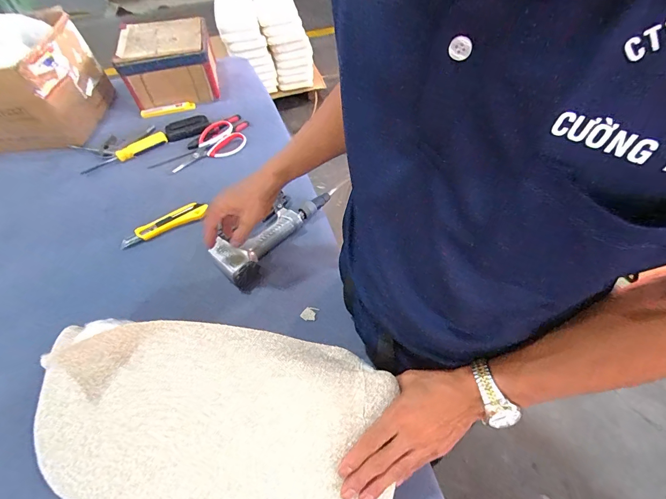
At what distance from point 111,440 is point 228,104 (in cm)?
77.0

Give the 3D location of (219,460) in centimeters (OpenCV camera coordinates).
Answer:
(-12.2, 22.8, 37.2)

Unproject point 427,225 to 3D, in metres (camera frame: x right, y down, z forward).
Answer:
(0.075, -0.019, 0.274)

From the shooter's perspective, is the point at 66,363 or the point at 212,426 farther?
the point at 66,363

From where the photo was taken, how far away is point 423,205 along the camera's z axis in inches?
10.68

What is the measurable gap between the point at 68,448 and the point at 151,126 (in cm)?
73.4

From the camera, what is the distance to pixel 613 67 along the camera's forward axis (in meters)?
0.15

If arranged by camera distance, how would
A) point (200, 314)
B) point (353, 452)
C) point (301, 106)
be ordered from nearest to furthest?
point (353, 452) < point (200, 314) < point (301, 106)

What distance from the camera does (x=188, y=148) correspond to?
0.80 m

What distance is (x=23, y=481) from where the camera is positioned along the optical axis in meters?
0.45

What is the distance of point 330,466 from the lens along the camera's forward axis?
0.37 m

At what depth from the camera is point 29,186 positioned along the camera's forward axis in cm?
81.5

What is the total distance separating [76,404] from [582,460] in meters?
1.34

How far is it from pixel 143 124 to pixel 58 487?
2.538 feet

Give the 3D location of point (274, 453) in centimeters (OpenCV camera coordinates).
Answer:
(-6.3, 22.0, 36.9)

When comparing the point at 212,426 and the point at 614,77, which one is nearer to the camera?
the point at 614,77

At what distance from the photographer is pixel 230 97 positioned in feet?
2.95

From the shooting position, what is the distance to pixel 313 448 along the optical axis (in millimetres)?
369

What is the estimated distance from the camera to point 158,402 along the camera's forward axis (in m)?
0.39

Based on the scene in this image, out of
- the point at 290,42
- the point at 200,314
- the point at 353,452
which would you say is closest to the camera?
the point at 353,452

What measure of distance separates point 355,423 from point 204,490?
0.18 m

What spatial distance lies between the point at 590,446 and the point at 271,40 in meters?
2.19

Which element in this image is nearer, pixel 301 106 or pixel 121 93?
pixel 121 93
